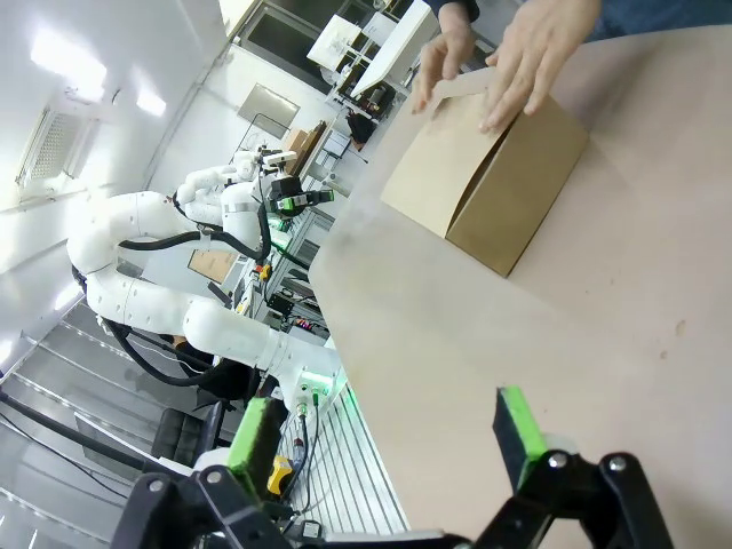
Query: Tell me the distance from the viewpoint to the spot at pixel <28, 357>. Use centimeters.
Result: 307.7 cm.
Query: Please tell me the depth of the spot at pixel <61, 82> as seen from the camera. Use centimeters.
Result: 195.7 cm.
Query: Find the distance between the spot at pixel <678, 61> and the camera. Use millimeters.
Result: 286 mm.
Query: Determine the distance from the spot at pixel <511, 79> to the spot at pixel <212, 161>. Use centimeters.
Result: 604.1 cm.
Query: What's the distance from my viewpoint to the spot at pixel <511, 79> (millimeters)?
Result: 338 mm.
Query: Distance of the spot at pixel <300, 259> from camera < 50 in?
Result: No.
